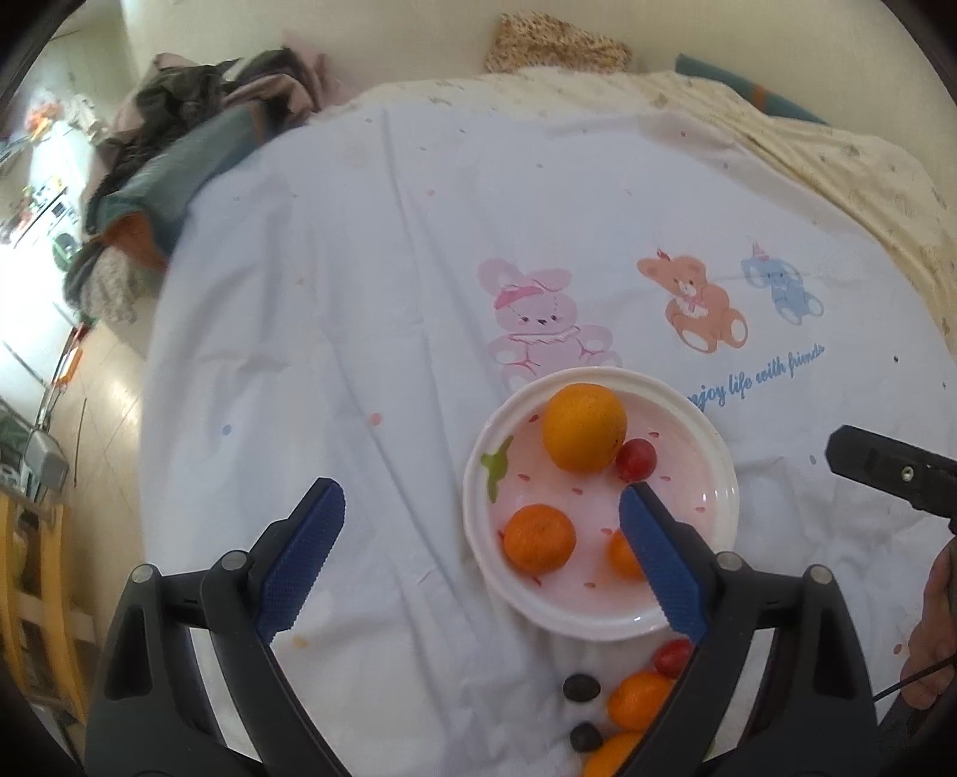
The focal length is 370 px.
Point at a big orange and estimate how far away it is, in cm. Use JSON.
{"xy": [583, 422], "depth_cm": 22.5}
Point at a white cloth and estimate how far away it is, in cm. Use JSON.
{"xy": [327, 317], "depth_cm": 31.8}
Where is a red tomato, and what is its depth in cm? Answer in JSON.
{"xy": [636, 459], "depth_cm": 23.9}
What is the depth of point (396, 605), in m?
0.19
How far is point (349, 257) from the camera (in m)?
0.36
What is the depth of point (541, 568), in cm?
20.4
